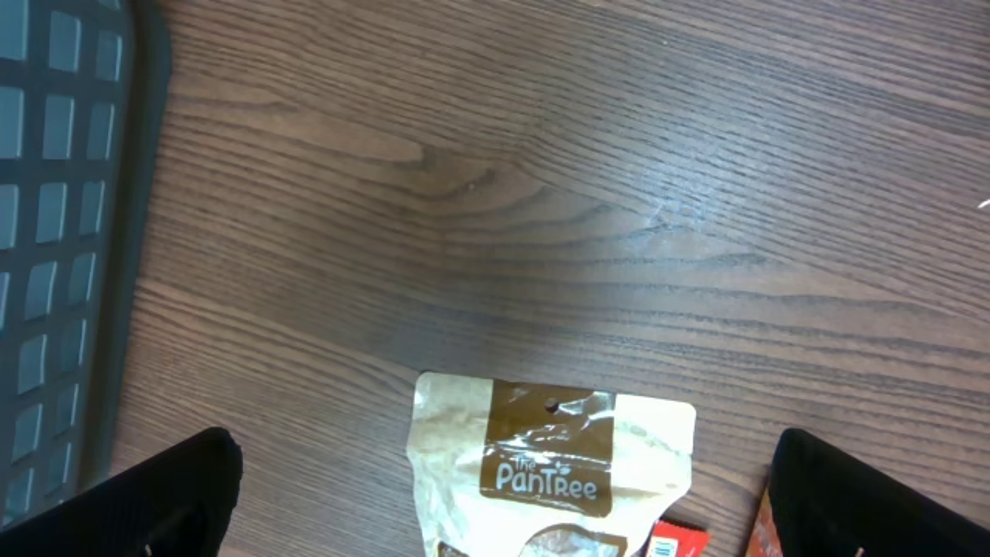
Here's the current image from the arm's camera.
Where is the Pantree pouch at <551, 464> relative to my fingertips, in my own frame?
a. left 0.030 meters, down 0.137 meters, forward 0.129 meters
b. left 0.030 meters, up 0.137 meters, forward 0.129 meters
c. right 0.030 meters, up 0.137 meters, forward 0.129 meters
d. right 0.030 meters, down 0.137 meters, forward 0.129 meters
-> d
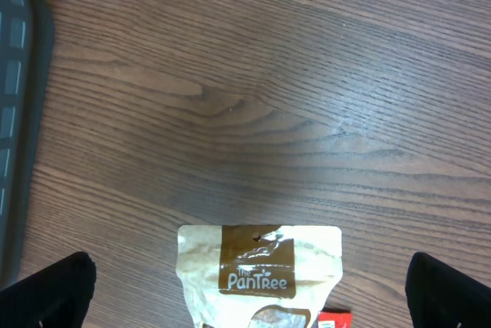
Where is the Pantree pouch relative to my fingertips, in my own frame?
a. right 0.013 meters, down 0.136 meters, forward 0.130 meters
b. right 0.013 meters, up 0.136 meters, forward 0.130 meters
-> a
